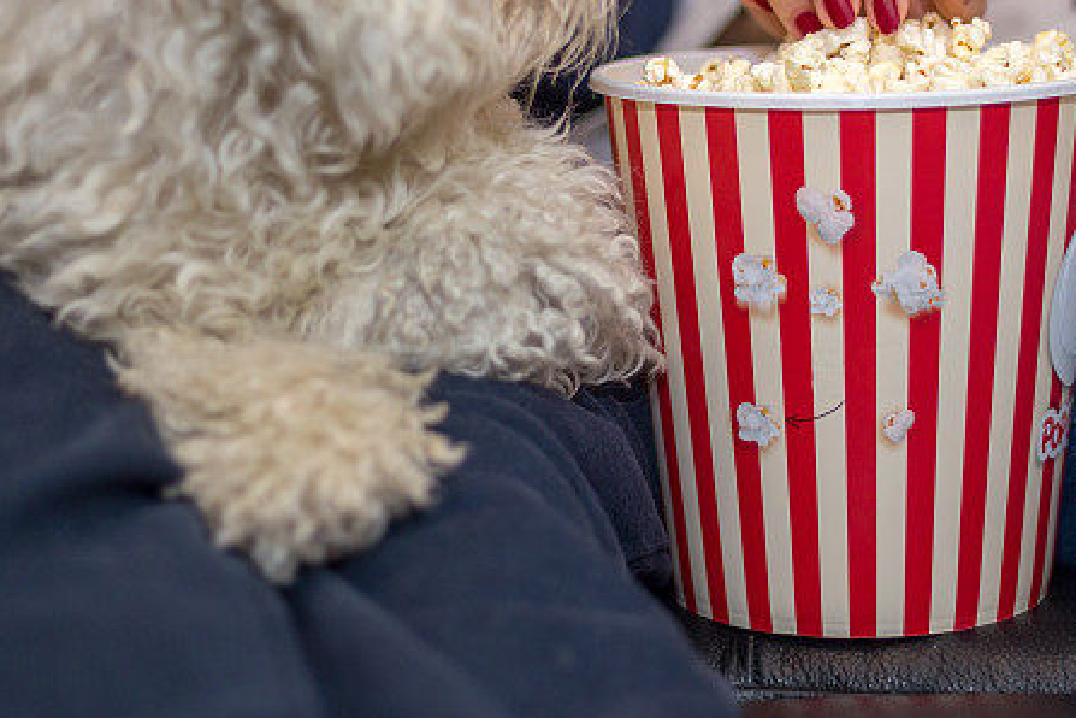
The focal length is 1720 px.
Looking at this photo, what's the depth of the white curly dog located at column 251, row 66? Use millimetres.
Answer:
587mm
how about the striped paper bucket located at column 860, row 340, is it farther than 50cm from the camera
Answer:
Yes
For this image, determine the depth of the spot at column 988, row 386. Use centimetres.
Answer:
65.3cm
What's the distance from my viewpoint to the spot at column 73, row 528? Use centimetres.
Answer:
50.9cm
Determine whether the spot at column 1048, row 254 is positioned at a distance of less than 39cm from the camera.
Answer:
No
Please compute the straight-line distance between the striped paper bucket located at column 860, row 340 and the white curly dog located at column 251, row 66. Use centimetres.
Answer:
24.0cm
